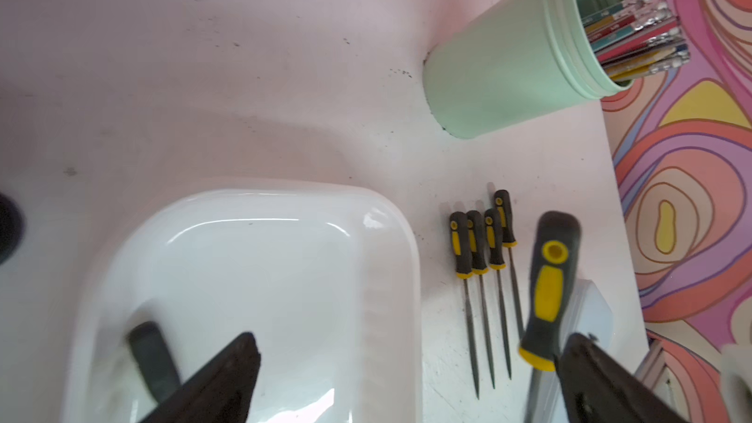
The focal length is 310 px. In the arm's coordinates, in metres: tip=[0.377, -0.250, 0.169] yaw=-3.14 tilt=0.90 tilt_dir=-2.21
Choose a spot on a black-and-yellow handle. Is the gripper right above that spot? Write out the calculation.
Black-and-yellow handle: pixel (492, 220)
Where the gripper would land: (274, 293)
Gap right in the picture ≈ 0.218 m
Gap up in the picture ≈ 0.055 m
Picture right, in the arm's axes = (cos(yaw), sin(yaw)) = (cos(-3.14), sin(-3.14)) = (-1.000, -0.002)
Picture up, in the arm's axes = (-sin(yaw), cos(yaw)) = (0.002, -1.000)
Move = gap right × picture right + gap up × picture up = 0.218 × (-1.000, -0.002) + 0.055 × (0.002, -1.000) = (-0.218, -0.055) m
Goal = tip + move = (0.377, -0.250) + (-0.218, -0.055) = (0.159, -0.305) m
Length of the move = √((-0.218)² + (-0.055)²) = 0.225 m
Lined up (within 0.02 m)? 0.225 ≥ 0.02, so no
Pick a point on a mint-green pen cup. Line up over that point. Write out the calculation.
Mint-green pen cup: pixel (517, 68)
Where the gripper would land: (274, 293)
Gap right in the picture ≈ 0.139 m
Gap up in the picture ≈ 0.155 m
Picture right, in the arm's axes = (cos(yaw), sin(yaw)) = (cos(-3.14), sin(-3.14)) = (-1.000, -0.002)
Picture up, in the arm's axes = (-sin(yaw), cos(yaw)) = (0.002, -1.000)
Move = gap right × picture right + gap up × picture up = 0.139 × (-1.000, -0.002) + 0.155 × (0.002, -1.000) = (-0.139, -0.155) m
Goal = tip + move = (0.377, -0.250) + (-0.139, -0.155) = (0.238, -0.405) m
Length of the move = √((-0.139)² + (-0.155)²) = 0.208 m
Lined up already (within 0.02 m)? 0.208 ≥ 0.02, so no
